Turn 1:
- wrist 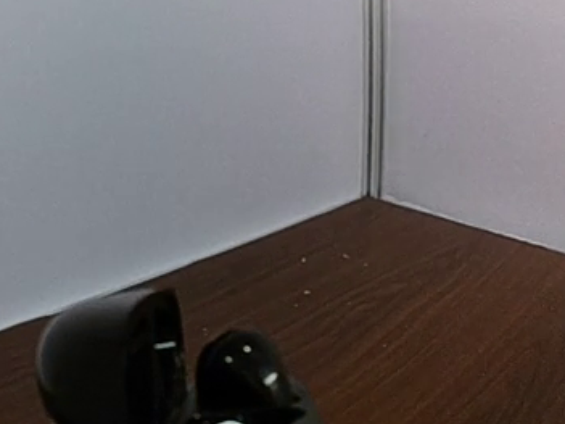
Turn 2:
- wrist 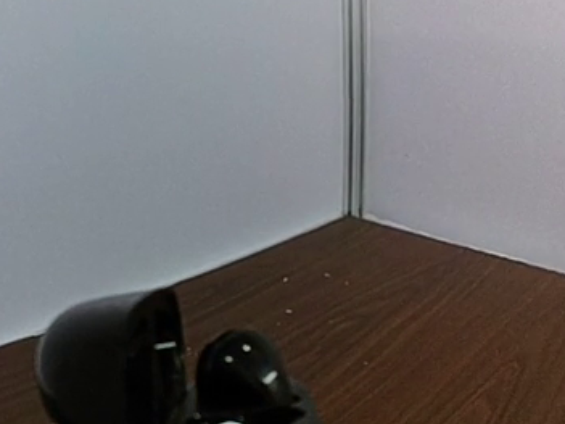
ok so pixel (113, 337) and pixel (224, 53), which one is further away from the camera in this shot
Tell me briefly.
Pixel (224, 53), by depth.
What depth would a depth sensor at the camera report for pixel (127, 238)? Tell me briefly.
I'd estimate 678 mm.
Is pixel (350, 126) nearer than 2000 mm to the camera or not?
yes
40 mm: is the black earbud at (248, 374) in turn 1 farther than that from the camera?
yes
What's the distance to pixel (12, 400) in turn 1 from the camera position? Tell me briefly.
Pixel (12, 400) in turn 1 sits about 433 mm away.
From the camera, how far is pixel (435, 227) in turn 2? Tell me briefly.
Roughly 915 mm from the viewpoint.
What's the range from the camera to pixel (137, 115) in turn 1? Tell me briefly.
The depth is 637 mm.
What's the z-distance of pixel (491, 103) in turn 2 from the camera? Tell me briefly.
789 mm.
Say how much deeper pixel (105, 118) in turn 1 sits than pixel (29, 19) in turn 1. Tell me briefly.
That's about 93 mm.
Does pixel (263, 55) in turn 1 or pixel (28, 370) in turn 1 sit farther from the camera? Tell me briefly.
It's pixel (263, 55) in turn 1.
